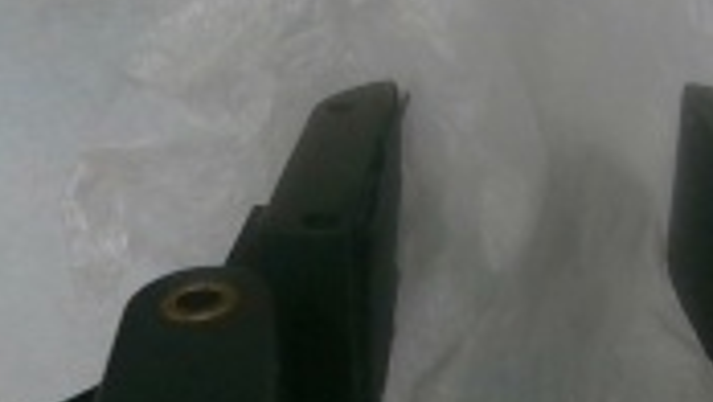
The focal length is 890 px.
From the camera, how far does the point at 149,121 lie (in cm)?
14.2

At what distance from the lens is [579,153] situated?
11.5 centimetres

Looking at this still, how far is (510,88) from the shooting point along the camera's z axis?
12.5 cm

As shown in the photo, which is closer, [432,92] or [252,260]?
[252,260]

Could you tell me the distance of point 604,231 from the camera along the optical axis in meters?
0.11

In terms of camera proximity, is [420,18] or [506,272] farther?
[420,18]

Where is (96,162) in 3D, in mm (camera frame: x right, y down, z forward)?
(-40, -6, 146)

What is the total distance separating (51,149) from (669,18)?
10.0 cm

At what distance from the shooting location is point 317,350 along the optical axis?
2.96 inches

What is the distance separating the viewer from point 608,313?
0.327 ft

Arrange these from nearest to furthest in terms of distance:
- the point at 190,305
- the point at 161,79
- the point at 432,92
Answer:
the point at 190,305
the point at 432,92
the point at 161,79

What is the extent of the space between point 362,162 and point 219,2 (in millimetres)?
83

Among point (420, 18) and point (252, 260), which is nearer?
point (252, 260)

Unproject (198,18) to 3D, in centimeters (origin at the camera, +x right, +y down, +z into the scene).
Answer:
(-2.7, -3.2, 15.6)

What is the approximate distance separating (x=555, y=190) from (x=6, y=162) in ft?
0.29

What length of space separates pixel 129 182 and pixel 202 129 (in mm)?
13

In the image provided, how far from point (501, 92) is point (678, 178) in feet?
0.12

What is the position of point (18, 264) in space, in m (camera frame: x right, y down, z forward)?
(-0.049, 0.009, 0.140)

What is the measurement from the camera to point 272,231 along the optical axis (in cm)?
7.6

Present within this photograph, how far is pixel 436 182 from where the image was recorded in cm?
11.7

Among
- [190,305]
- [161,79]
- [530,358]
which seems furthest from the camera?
[161,79]

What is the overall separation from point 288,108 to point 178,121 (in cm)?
1.8

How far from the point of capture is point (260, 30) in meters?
0.15
